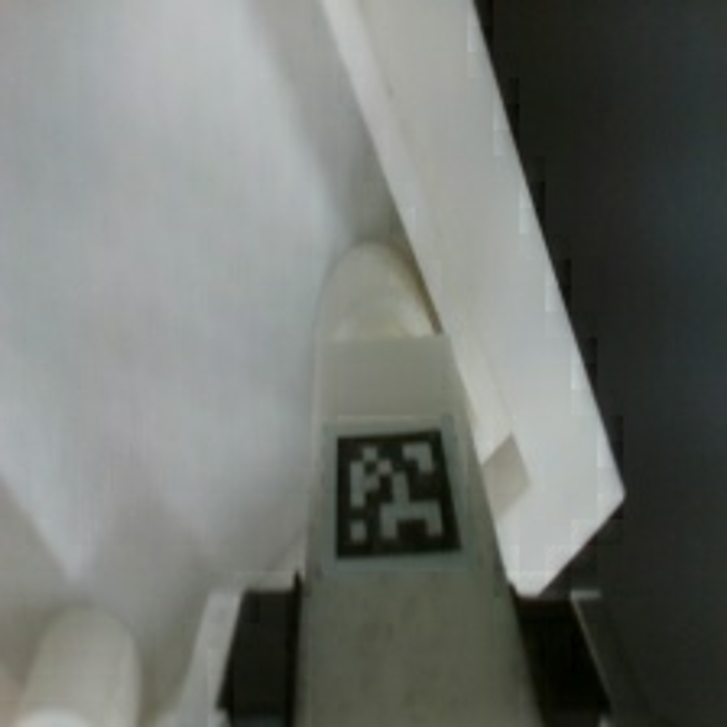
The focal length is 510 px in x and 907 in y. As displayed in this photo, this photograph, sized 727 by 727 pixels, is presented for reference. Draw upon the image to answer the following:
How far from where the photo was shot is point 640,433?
0.181 metres

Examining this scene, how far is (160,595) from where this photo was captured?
0.564 feet

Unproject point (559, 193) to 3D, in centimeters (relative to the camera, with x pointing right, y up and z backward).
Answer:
(5.9, 2.9, -15.8)

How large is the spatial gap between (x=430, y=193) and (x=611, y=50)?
0.066 metres

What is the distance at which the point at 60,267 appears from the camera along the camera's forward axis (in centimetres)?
14.5

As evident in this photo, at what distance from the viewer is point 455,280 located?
0.434ft

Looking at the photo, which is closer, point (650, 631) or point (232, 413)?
point (232, 413)

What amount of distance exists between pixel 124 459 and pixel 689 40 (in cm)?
18.5

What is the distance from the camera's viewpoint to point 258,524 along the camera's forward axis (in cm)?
16.9

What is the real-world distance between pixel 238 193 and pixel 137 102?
29 millimetres

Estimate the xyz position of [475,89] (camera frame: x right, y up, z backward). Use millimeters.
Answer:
(25, 36, -122)

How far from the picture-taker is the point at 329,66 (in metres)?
0.141

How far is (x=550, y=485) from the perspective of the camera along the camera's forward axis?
149mm

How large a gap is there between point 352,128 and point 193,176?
0.148 feet

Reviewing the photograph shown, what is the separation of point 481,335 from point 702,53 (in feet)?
0.282

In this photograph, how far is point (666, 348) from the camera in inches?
6.86

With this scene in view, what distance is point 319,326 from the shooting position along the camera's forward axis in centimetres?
15.1

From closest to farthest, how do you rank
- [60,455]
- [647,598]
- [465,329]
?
[465,329]
[60,455]
[647,598]

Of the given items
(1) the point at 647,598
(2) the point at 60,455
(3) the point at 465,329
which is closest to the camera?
(3) the point at 465,329

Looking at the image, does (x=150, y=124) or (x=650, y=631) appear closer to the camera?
(x=150, y=124)

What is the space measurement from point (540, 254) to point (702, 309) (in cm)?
7.8

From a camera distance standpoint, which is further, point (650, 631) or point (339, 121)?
point (650, 631)

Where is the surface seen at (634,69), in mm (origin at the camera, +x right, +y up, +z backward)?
(78, 48, -152)
